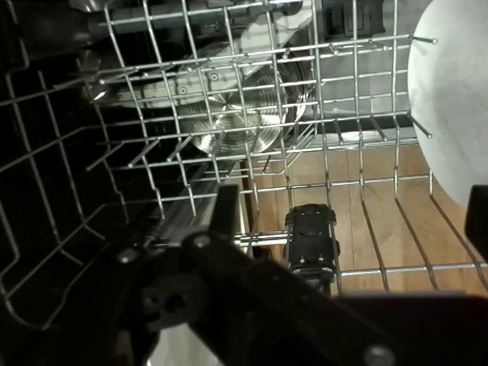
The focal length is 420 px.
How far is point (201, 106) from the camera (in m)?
0.512
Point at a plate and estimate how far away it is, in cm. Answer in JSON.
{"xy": [476, 95], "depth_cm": 36.2}
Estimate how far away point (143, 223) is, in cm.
52.6
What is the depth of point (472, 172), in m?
0.389
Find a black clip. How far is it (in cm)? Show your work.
Position in the image: (311, 237)
Endpoints: (284, 248), (339, 249)
Size in pixels = sqrt((339 - 284)^2 + (249 - 248)^2) = 55 px
Actual size ≈ 5.6 cm
Depth = focal length * actual size / size in pixels = 420 * 5.6 / 55 = 42.8 cm
